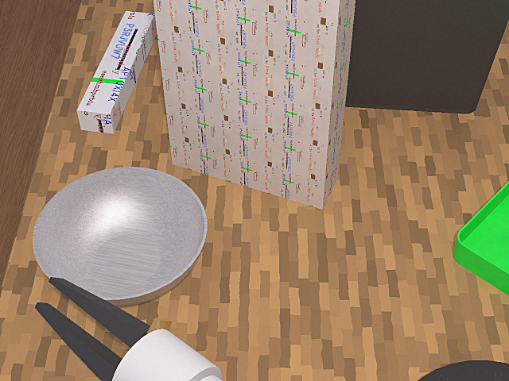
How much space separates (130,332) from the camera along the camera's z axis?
0.68 meters

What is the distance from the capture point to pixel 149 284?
2.866 feet

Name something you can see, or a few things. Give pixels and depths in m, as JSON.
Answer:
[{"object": "box", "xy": [117, 73], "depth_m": 1.070}]

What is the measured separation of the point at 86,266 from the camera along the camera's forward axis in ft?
2.92

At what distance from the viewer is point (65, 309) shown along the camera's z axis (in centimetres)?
85.8

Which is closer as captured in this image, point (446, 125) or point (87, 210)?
point (87, 210)

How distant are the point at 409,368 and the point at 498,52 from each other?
0.54 m

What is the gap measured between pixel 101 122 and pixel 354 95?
1.066ft

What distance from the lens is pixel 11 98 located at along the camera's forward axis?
2.22m

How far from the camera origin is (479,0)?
0.88 meters

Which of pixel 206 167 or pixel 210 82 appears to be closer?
pixel 210 82

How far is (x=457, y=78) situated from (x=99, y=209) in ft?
1.51

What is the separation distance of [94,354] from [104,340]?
5.41 inches

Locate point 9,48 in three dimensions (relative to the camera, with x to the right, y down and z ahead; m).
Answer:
(-0.711, -0.413, 2.369)

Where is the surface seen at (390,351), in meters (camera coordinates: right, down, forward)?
(0.138, 0.162, 0.821)

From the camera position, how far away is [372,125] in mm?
1049

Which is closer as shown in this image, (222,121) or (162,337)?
(162,337)

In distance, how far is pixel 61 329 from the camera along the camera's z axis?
0.72 m
